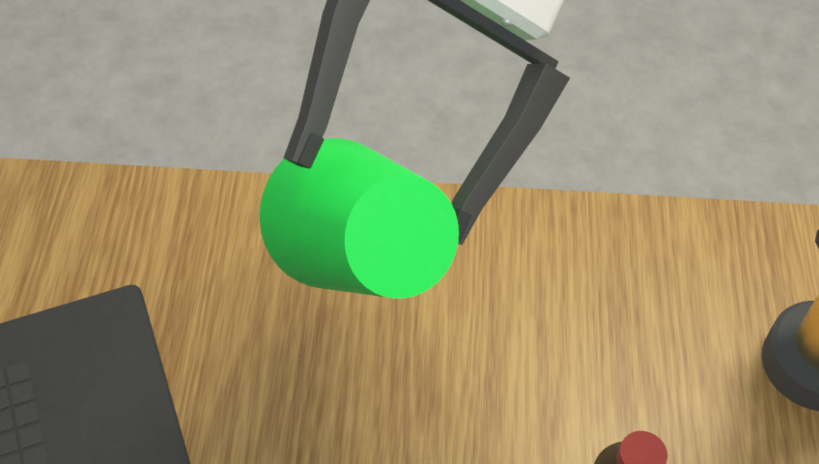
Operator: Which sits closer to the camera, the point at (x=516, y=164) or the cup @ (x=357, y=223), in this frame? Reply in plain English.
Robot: That would be the cup @ (x=357, y=223).
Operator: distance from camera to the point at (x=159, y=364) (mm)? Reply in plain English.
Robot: 860mm, roughly.
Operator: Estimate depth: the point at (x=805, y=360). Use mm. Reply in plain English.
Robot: 843mm from the camera.
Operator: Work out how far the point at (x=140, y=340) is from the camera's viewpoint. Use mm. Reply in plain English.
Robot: About 872mm from the camera.
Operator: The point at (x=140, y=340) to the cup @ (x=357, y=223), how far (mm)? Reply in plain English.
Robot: About 417mm apart.
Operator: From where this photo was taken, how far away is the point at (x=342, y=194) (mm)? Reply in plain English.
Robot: It's about 525mm away.
